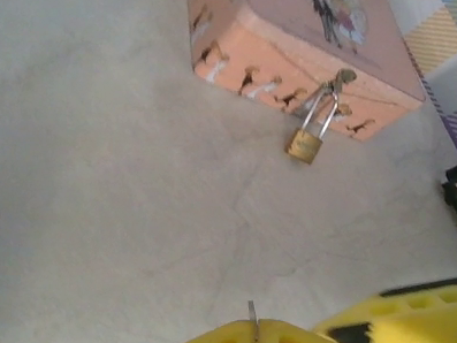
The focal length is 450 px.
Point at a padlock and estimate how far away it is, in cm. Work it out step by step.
Position in the image: (304, 143)
Edges: (297, 159), (334, 84)
Apparent size = √((334 − 297)² + (159 − 84)²) = 84 px
Actual size ≈ 8.0 cm
Distance = focal length × actual size / apparent size = 450 × 8.0 / 84 = 42.9 cm
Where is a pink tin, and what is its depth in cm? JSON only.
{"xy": [283, 1], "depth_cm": 38.9}
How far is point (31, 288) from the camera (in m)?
0.242
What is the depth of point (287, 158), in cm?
43.2
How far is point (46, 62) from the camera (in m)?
0.314
